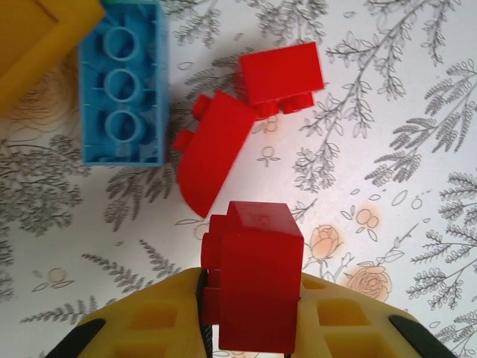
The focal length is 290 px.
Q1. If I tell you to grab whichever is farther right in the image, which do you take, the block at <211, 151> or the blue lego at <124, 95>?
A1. The block.

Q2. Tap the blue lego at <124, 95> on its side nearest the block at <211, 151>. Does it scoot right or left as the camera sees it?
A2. Left.

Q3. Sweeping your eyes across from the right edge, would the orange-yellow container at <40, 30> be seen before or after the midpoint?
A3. After.

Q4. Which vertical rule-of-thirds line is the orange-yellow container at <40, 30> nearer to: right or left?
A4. Left.

